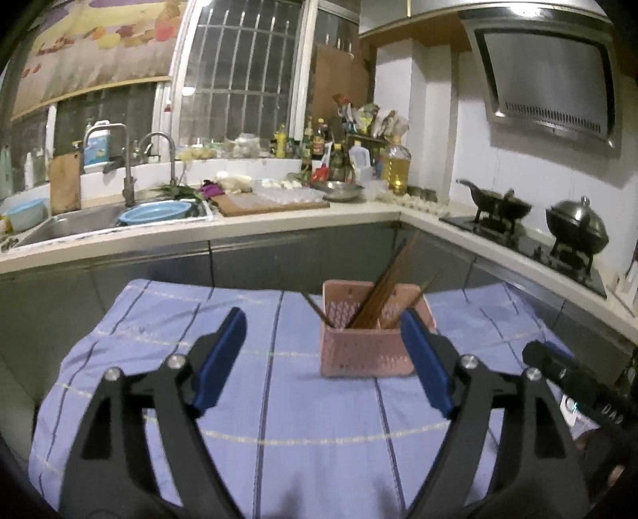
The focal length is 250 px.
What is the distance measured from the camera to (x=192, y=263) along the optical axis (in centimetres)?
61.9

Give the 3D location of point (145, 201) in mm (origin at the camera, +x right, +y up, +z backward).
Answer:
(-715, 207, -787)

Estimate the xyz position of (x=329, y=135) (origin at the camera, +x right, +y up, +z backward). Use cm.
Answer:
(3.4, 65.4, -127.0)

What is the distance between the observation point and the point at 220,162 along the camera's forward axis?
1.022 m

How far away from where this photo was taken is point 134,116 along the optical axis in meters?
0.771

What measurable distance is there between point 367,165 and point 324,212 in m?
0.507

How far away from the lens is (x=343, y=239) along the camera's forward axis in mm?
884

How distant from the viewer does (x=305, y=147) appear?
124.3 cm

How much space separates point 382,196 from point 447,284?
1.647ft

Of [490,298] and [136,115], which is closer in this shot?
[490,298]

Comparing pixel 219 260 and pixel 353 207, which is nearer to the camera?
pixel 219 260

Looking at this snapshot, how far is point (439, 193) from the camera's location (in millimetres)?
1254

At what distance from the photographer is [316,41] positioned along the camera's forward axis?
3.598 feet

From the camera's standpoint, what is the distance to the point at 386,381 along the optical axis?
0.340 meters

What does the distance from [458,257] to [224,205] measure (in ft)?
2.698

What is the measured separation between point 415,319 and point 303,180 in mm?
1187

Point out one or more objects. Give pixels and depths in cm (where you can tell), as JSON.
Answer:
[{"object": "wok", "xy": [498, 200], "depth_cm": 74.0}, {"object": "sink", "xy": [80, 223]}, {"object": "kitchen counter", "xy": [279, 223], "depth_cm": 72.3}, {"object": "blue bowl", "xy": [155, 211], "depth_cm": 68.4}, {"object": "pink perforated basket", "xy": [365, 351], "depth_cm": 31.8}, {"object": "blue striped cloth", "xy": [279, 399], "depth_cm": 29.3}]

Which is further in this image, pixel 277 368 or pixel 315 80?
pixel 315 80
